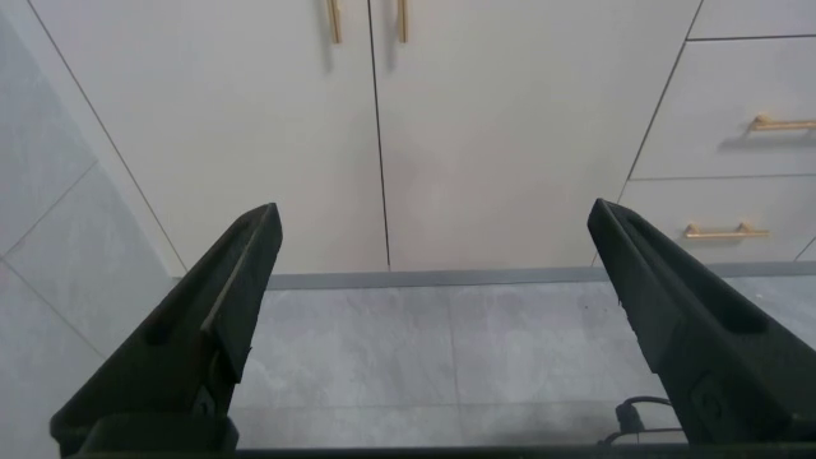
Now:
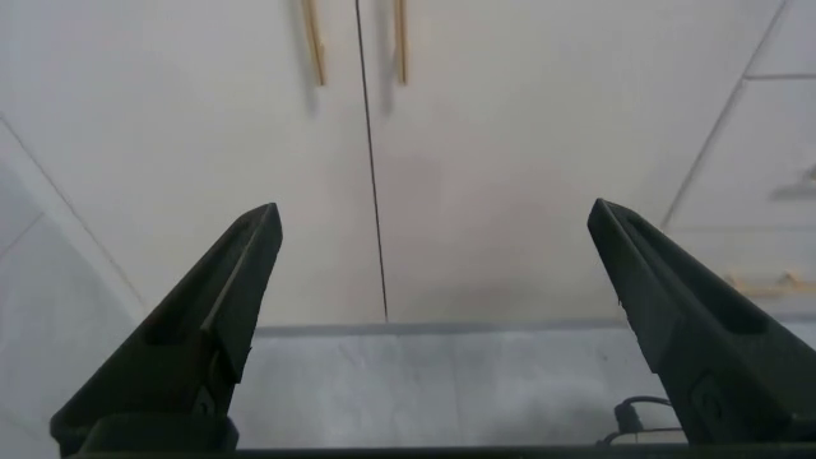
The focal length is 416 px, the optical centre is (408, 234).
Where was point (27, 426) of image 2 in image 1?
[86, 339]
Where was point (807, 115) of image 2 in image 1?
[743, 73]
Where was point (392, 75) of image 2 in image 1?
[394, 36]
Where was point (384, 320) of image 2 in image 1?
[387, 269]
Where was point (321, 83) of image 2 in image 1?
[337, 41]
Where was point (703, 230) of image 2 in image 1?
[665, 180]
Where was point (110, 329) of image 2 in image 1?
[146, 271]
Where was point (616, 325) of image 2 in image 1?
[595, 277]
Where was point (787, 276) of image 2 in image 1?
[741, 225]
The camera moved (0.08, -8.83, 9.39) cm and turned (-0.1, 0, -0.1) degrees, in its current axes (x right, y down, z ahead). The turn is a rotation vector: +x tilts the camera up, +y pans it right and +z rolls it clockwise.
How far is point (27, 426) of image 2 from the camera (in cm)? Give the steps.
Same point in image 1: (86, 339)
Lens distortion: too large to triangulate
Depth by eye ≈ 51.2 cm
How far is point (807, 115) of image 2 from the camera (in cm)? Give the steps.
Same point in image 1: (743, 73)
Lens distortion: small
Without the rotation = (743, 73) rotated by (0.1, 0, 0.1) degrees = (744, 73)
Parallax in x = 744 − 807 = -63 px
Pixels from centre = 744 − 408 = 336 px
Depth = (focal length × move right − pixels from centre × move ahead) ÷ parallax = (416 × 0.08 − 336 × 9.39) ÷ (-63) = (33.28 − 3155.04) ÷ (-63) = -3121.76 ÷ (-63) = 49.6 cm
